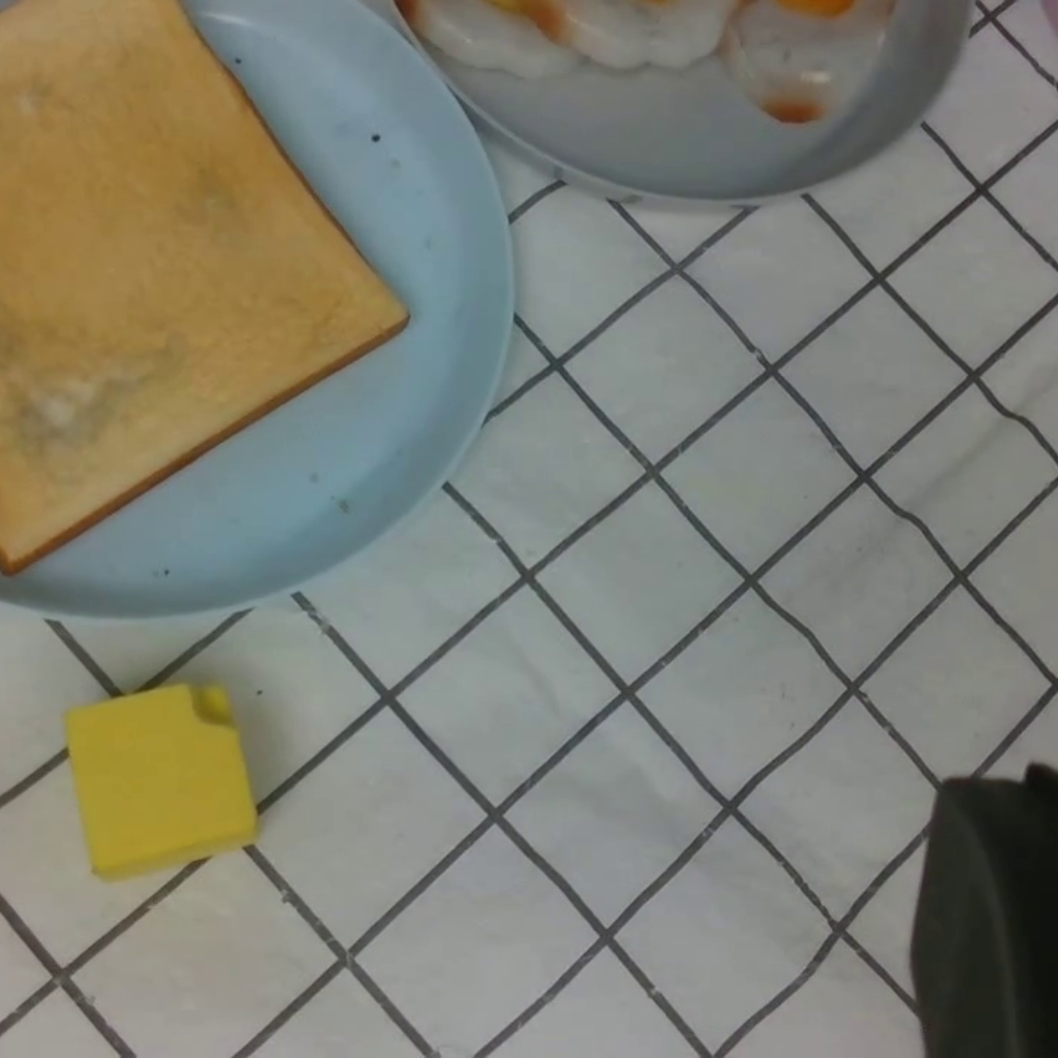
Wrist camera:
How much is the width of the yellow cube @ 155,754 in centimetres? No need to be exact. Write numbers in words. Three centimetres
Pick the farther one: the blue plate @ 304,487 or the yellow cube @ 155,754. The blue plate
